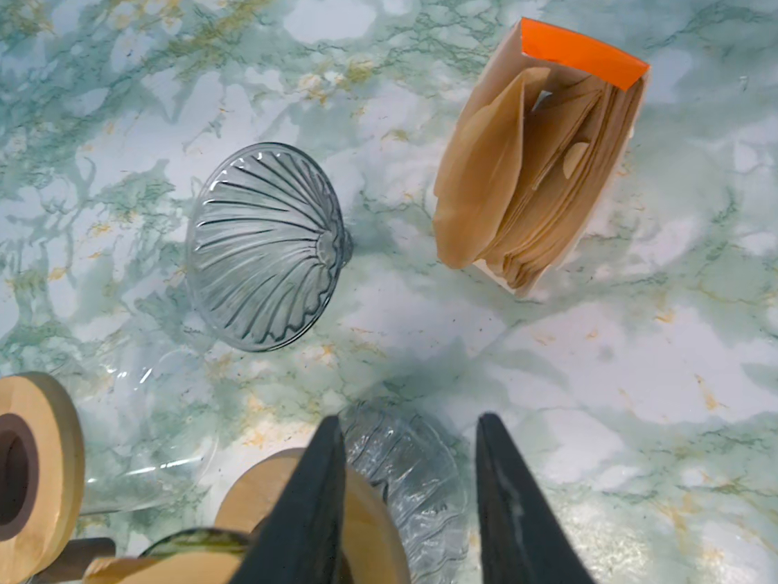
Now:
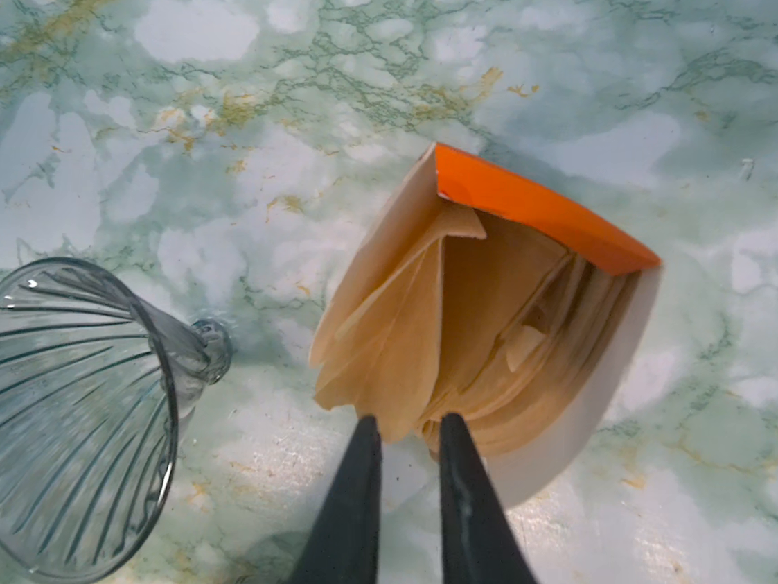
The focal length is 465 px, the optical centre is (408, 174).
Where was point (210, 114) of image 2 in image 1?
[339, 76]
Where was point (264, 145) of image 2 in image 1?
[379, 95]
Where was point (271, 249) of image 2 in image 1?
[384, 169]
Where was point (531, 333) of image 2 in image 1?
[580, 145]
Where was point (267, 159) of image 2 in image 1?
[381, 105]
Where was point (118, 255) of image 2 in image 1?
hidden
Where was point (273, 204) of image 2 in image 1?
[385, 136]
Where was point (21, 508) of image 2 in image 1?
[228, 313]
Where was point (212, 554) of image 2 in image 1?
[336, 398]
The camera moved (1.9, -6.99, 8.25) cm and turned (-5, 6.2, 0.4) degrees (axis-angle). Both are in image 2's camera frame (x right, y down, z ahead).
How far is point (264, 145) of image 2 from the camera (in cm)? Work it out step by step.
Match in image 1: (379, 95)
Lens distortion: small
Corrected for the turn = (379, 95) rotated by (5, -6.2, -0.4) degrees = (326, 52)
Disparity in y = 52 - 145 = -93 px
Pixels from centre = 52 - 174 = -122 px
Depth = (focal length · move down - pixels from centre · move ahead) / disparity = (465 · (-6.99) - (-122) · 8.25) / (-93) = (-3250.35 - (-1006.5)) / (-93) = -2243.85 / (-93) = 24.1 cm
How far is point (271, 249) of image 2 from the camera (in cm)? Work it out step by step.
Match in image 1: (384, 169)
Lens distortion: small
Corrected for the turn = (384, 169) rotated by (5, -6.2, -0.4) degrees = (333, 128)
Disparity in y = 128 - 249 = -121 px
Pixels from centre = 128 - 174 = -46 px
Depth = (focal length · move down - pixels from centre · move ahead) / disparity = (465 · (-6.99) - (-46) · 8.25) / (-121) = (-3250.35 - (-379.5)) / (-121) = -2870.85 / (-121) = 23.7 cm
